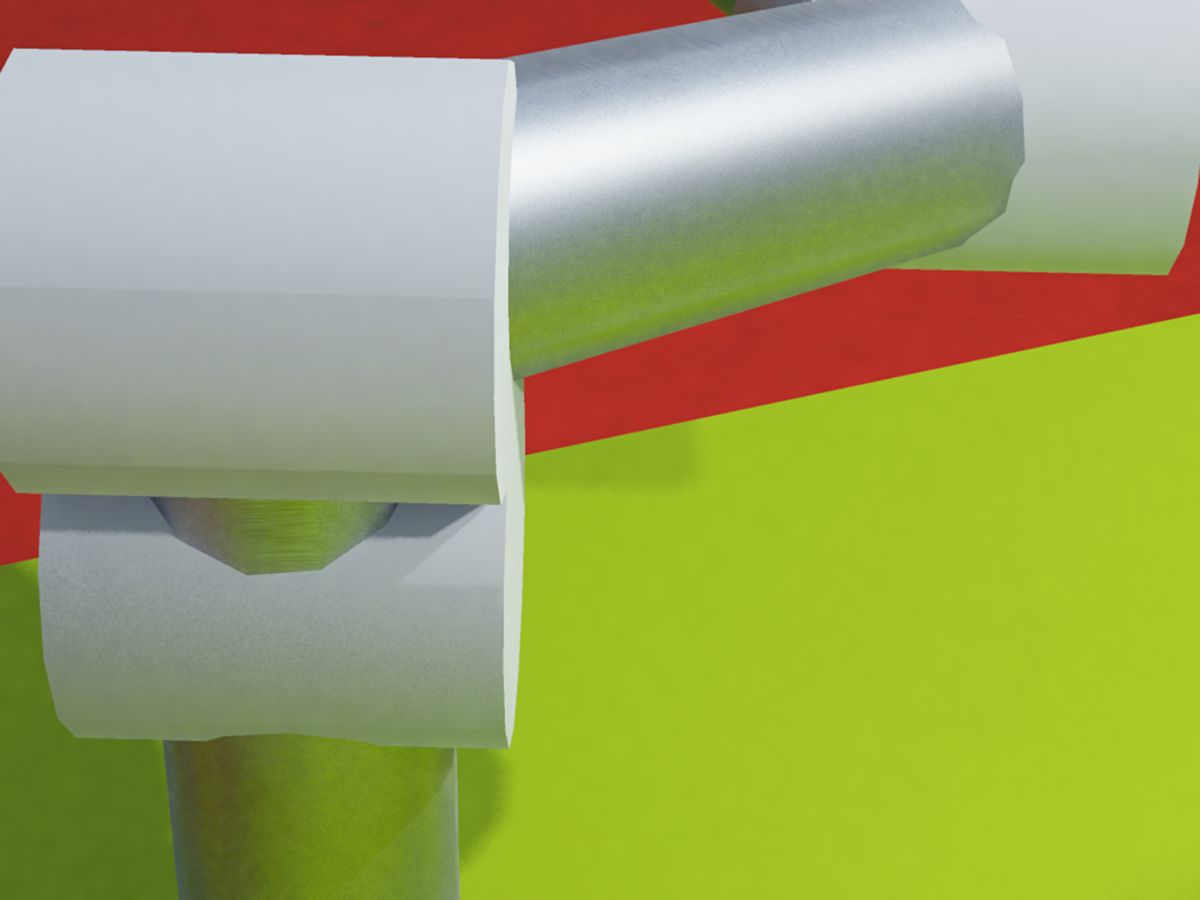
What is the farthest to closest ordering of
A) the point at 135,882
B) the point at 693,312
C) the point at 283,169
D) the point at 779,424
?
the point at 779,424 → the point at 135,882 → the point at 693,312 → the point at 283,169

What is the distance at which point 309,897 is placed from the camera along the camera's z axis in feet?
2.054

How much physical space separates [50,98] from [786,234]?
18.7cm

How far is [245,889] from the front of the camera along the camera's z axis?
0.628 m

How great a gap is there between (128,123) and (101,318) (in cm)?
4.0

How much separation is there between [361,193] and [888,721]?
42.1 cm

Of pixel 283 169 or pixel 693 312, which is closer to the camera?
pixel 283 169

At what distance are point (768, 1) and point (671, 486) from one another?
0.989 feet

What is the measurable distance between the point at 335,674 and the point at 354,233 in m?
0.119

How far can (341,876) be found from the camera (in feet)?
2.050

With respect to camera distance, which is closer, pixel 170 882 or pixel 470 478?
pixel 470 478

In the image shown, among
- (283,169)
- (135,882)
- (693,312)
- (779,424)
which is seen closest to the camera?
(283,169)

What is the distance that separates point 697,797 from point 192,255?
38.4 centimetres

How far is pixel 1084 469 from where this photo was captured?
39.66 inches

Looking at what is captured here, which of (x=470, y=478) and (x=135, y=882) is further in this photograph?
(x=135, y=882)

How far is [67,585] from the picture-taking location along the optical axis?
567 mm

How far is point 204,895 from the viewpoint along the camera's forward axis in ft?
2.102

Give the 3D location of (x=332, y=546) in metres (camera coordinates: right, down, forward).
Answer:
(-0.059, 0.021, 0.562)

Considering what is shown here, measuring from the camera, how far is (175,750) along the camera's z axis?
0.624m

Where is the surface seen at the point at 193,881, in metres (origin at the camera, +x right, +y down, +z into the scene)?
(-0.103, 0.109, 0.641)

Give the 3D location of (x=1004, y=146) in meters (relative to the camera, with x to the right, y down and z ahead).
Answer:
(0.106, -0.080, 0.668)

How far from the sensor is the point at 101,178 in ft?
1.652

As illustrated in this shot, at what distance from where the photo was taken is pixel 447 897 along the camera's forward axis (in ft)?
2.161
